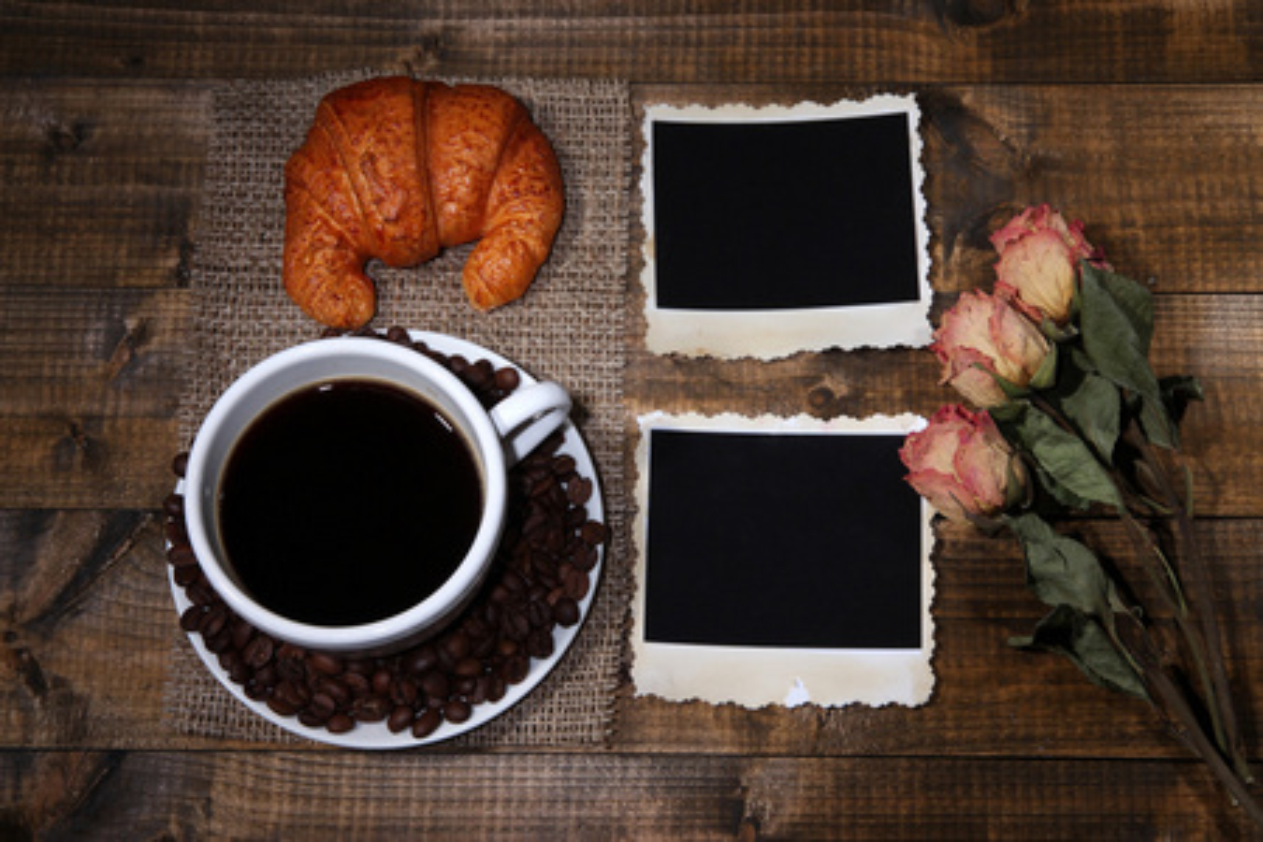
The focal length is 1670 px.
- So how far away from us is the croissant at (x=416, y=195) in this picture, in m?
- Approx. 0.613 metres
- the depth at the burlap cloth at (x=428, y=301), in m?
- Approx. 0.640 metres
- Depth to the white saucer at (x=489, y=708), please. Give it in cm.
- Approx. 58.5 centimetres
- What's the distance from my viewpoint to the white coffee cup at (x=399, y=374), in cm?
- Approx. 54.4 centimetres
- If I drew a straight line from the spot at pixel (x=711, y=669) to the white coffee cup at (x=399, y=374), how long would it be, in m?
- Approx. 0.168 metres
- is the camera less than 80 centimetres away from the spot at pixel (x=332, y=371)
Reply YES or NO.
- YES
